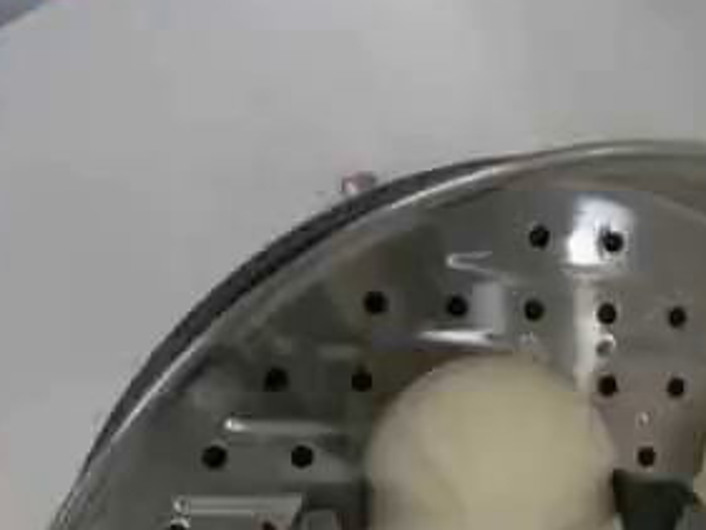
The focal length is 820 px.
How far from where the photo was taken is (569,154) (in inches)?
6.64

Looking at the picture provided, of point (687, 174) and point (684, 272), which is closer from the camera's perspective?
point (687, 174)

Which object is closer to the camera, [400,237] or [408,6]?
[400,237]

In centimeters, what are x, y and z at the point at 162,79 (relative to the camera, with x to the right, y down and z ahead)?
(-8.2, -8.1, 37.8)

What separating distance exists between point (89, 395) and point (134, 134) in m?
0.12

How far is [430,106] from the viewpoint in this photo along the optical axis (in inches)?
15.36

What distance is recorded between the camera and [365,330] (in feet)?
0.78

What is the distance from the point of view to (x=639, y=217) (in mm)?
244

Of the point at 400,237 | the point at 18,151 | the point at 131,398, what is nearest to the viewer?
the point at 131,398

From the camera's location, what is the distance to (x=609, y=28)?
39.8 centimetres

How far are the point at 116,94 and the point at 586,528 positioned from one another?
0.28 metres

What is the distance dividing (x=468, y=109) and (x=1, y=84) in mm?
204

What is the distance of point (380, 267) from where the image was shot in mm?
237

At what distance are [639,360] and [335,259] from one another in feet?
0.42

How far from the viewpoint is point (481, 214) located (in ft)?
0.79

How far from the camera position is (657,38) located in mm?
401

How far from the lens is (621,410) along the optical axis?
0.25 m

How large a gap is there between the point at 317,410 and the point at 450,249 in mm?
61

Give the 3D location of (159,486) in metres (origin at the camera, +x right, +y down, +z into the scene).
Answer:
(-0.053, 0.061, 0.233)

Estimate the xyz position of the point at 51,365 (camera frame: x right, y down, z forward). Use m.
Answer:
(-0.130, 0.044, 0.375)

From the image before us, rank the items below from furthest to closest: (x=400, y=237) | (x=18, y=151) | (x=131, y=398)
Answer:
(x=18, y=151) > (x=400, y=237) > (x=131, y=398)

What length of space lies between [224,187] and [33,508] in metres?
0.16
